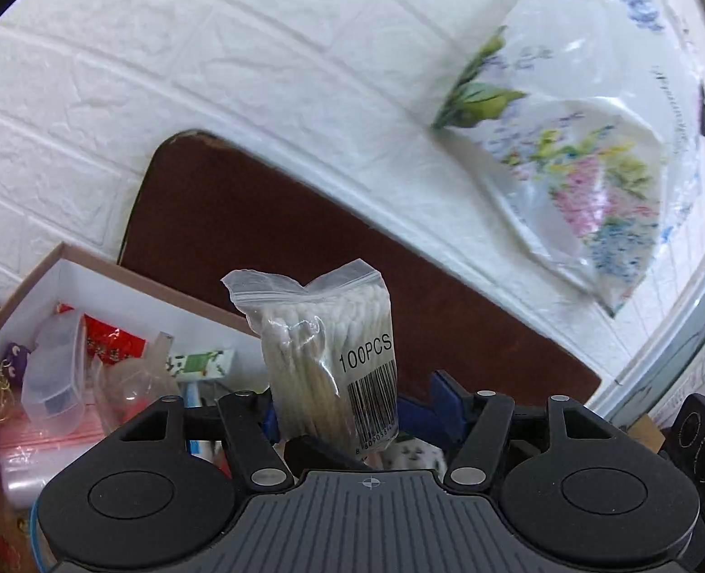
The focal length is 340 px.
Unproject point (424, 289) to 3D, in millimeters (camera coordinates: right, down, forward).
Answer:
(70, 3, 324)

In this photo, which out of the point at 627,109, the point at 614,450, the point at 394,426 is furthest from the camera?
the point at 627,109

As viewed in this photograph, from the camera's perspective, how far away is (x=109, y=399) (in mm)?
181

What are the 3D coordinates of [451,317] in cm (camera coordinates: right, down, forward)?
(10.6, 3.3, 35.3)

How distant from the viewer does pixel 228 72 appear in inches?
7.86

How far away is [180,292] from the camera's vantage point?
26.3 centimetres

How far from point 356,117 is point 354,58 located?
0.049m

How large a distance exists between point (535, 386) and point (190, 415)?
54.3 centimetres

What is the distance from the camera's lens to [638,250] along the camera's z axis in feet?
1.034

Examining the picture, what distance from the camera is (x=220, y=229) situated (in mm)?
249

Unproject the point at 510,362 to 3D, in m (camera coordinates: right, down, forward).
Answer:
(0.218, 0.104, 0.426)

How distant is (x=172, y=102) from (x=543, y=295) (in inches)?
18.62

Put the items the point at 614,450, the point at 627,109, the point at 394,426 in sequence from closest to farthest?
the point at 614,450, the point at 394,426, the point at 627,109

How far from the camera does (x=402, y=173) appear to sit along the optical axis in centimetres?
27.8

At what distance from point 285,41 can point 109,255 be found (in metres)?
0.227

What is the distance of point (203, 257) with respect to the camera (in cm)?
25.6

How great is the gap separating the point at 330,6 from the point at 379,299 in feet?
0.722

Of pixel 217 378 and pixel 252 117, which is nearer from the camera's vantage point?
pixel 252 117

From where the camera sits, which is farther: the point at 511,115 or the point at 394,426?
the point at 511,115

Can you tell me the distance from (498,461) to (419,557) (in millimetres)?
33

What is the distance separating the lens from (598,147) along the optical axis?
0.238m

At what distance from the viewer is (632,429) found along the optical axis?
1.108 meters

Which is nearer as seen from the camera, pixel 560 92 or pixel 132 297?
pixel 560 92
